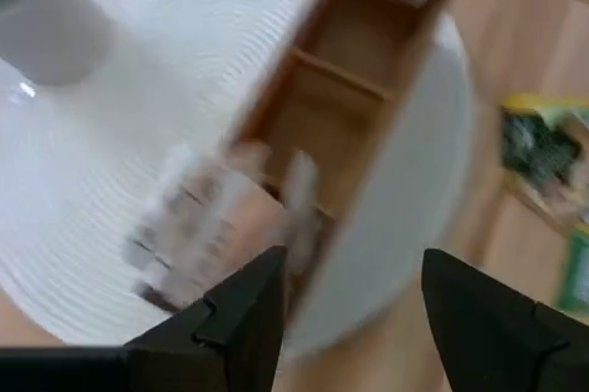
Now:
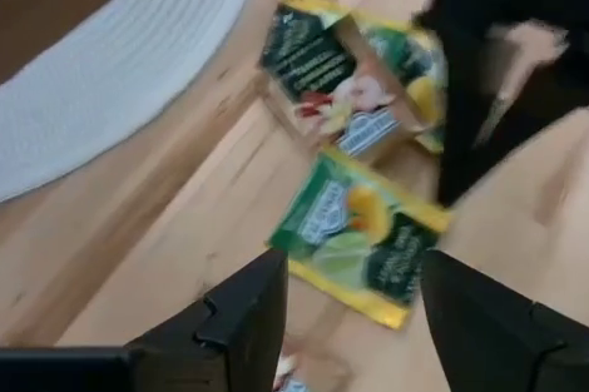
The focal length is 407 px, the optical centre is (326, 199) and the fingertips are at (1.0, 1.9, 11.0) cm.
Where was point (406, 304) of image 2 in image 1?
out of view
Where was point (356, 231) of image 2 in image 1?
out of view
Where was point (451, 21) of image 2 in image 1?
out of view
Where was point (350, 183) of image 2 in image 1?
out of view
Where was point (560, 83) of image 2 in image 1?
out of view
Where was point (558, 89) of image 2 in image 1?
out of view
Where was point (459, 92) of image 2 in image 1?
out of view
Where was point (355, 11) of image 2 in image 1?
[566, 102]
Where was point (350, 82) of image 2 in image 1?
[579, 164]
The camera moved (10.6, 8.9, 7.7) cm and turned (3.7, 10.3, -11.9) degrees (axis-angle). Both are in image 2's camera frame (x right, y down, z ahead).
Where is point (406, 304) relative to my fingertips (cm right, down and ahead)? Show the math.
Same point in image 1: out of view, so can't triangulate
Estimated depth ~ 20.0 cm
Right of the camera = (x - centre x) * depth / focal length = (406 - 326) * 20.0 / 407 = 3.9 cm
Down from the camera = (y - centre y) * depth / focal length = (304 - 199) * 20.0 / 407 = 5.2 cm
From the fingertips = (right, down, depth) - fingertips = (3.9, 5.2, 20.0) - (1.0, 1.9, 11.0) = (2.9, 3.3, 9.0) cm
If I closed now, would that point be between the fingertips? no
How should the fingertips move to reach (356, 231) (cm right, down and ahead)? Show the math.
Same point in image 1: out of view, so can't triangulate
Estimated depth ~ 20.1 cm
Right of the camera = (x - centre x) * depth / focal length = (356 - 326) * 20.1 / 407 = 1.5 cm
Down from the camera = (y - centre y) * depth / focal length = (231 - 199) * 20.1 / 407 = 1.6 cm
From the fingertips = (right, down, depth) - fingertips = (1.5, 1.6, 20.1) - (1.0, 1.9, 11.0) = (0.5, -0.3, 9.1) cm
If I closed now, would that point be between the fingertips? no
